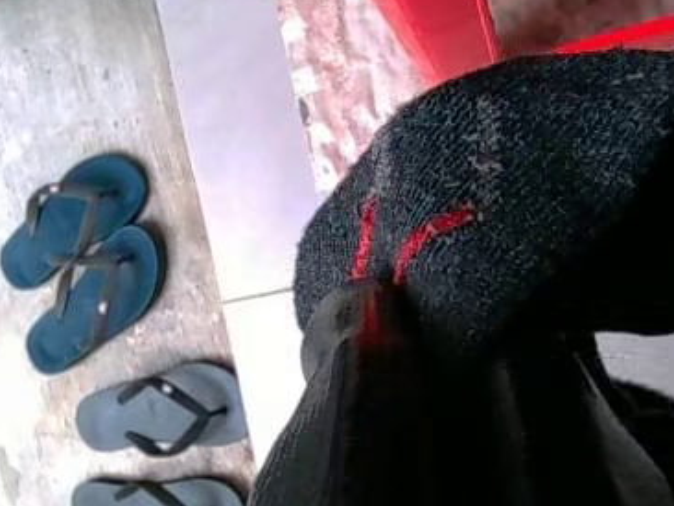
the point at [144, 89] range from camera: 847mm
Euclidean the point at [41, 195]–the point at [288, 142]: 330mm
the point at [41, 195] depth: 881mm
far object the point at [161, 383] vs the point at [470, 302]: the point at [161, 383]
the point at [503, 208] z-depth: 79mm
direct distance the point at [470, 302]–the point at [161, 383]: 778mm
